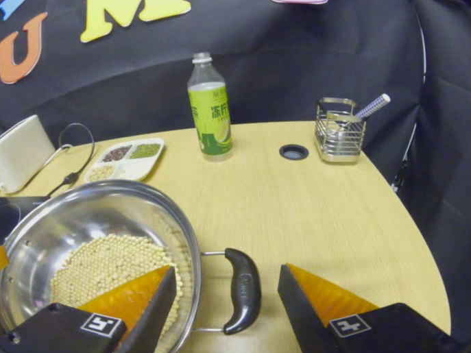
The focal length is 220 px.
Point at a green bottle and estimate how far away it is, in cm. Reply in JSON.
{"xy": [207, 90], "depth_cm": 30.8}
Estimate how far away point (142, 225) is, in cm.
24.7
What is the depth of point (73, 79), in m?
0.513
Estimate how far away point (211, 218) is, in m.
0.288
